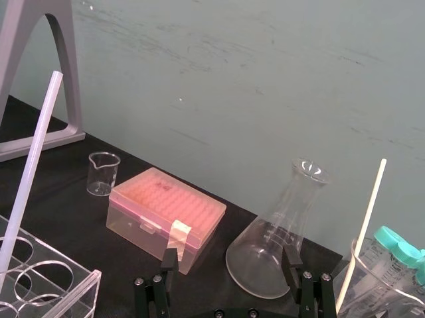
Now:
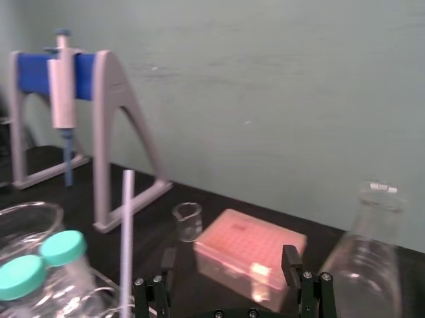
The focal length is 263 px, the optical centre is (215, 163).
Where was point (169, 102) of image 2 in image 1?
[99, 52]
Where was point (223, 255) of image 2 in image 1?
[143, 208]
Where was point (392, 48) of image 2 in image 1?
[322, 71]
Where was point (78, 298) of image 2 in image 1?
out of view
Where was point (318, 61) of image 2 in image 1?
[262, 62]
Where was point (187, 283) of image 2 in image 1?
[90, 236]
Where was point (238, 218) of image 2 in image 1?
[162, 178]
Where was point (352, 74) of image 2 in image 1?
[286, 83]
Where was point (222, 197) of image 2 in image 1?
[141, 161]
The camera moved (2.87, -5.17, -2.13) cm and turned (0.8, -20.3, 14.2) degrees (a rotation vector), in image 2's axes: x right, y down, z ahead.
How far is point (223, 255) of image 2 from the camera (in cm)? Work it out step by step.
Same point in image 1: (143, 208)
Lens distortion: small
Without the rotation = (143, 208) rotated by (-0.8, 20.3, -14.2) degrees = (250, 215)
Parallax in y = 215 - 255 = -40 px
Pixels from centre = 215 - 163 = 52 px
Depth = (focal length * move down - pixels from centre * move ahead) / parallax = (263 * (-5.17) - 52 * (-2.13)) / (-40) = (-1359.71 - (-110.76)) / (-40) = -1248.95 / (-40) = 31.2 cm
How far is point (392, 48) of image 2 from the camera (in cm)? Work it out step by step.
Same point in image 1: (322, 71)
Lens distortion: small
Without the rotation = (322, 71) rotated by (-0.8, 20.3, -14.2) degrees = (418, 13)
Parallax in y = 13 - 48 = -35 px
Pixels from centre = 13 - 163 = -150 px
Depth = (focal length * move down - pixels from centre * move ahead) / parallax = (263 * (-5.17) - (-150) * (-2.13)) / (-35) = (-1359.71 - 319.5) / (-35) = -1679.21 / (-35) = 48.0 cm
